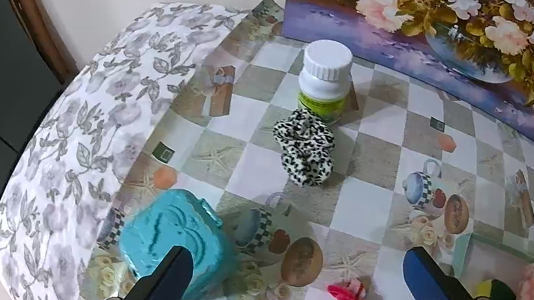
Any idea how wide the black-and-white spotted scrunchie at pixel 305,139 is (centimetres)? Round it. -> around 6 cm
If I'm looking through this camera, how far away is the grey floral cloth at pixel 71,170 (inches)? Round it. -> around 11 in
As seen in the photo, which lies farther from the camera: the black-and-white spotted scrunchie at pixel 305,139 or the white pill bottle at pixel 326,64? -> the black-and-white spotted scrunchie
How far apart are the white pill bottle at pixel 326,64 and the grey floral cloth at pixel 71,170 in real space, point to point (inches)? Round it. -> around 15 in
